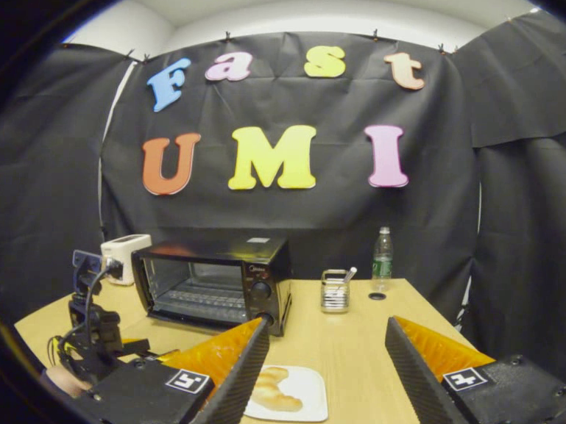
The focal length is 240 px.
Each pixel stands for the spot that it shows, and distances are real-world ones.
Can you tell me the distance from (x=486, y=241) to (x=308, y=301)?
0.727m

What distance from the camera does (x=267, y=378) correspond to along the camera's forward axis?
28.3 centimetres

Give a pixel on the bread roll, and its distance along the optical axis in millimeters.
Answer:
[272,391], 246 millimeters

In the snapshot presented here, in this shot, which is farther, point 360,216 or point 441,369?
point 360,216

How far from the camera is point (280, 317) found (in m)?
0.410

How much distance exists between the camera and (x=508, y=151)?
0.537m

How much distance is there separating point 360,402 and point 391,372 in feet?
0.298

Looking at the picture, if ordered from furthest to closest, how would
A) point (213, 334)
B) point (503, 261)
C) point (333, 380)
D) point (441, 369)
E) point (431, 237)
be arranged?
point (431, 237) → point (503, 261) → point (213, 334) → point (333, 380) → point (441, 369)

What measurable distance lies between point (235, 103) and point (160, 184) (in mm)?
512

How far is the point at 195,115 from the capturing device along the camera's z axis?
3.128 ft

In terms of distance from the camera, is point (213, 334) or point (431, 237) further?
point (431, 237)

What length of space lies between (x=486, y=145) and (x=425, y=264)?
639 mm

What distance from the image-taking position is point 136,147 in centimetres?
96.4

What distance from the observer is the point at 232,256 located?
1.396 feet

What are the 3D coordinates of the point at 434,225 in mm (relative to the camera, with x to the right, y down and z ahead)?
(592, 50, 793)

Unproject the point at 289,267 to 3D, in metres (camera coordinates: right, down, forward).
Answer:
(0.015, 0.166, 0.615)

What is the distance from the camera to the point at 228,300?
0.515 meters

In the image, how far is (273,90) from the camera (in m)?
0.935
